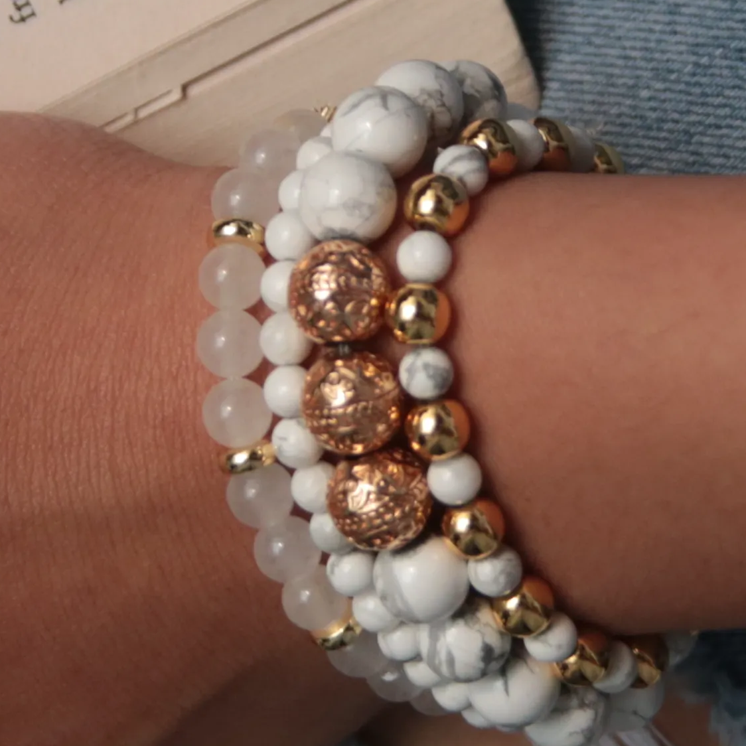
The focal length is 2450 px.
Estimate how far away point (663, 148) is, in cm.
33.5
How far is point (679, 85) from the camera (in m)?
0.333
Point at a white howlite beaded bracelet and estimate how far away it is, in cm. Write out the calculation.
Pixel: (401, 426)
Edges: (323, 115), (478, 725)
Size in pixels = sqrt((478 - 323)^2 + (725 - 115)^2) = 629 px
Actual size ≈ 7.5 cm
Depth = focal length * actual size / size in pixels = 2450 * 7.5 / 629 = 29.2 cm
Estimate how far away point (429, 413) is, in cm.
28.7
